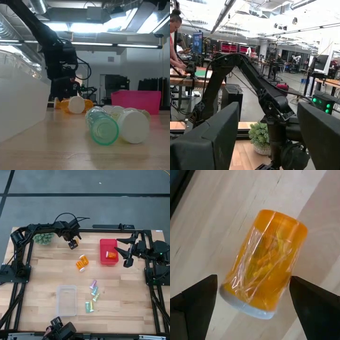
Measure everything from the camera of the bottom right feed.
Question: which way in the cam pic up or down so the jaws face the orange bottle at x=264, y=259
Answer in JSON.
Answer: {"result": "up"}

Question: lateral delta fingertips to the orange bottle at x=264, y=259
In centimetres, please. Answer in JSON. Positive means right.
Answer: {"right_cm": 0.6}

